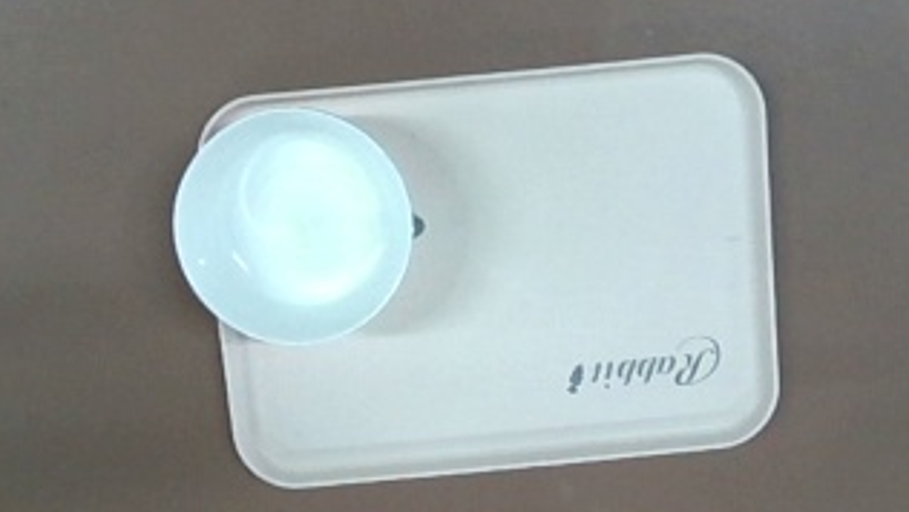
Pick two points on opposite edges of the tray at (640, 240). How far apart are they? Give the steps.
True span ≈ 21.7 cm
Opposite edges: (479, 80), (514, 467)
Span in the image = √((514 − 479)² + (467 − 80)²) = 389 px
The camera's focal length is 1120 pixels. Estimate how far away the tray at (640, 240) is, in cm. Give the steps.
Distance from the camera = focal length × true span ÷ span in the image = 1120 × 21.7 ÷ 389 = 62.5 cm
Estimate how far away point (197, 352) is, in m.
0.621
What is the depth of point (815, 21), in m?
0.597
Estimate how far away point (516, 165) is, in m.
0.606
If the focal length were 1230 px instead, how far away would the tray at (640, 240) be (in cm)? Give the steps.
Distance from the camera = focal length × true span ÷ span in the image = 1230 × 21.7 ÷ 389 = 68.6 cm
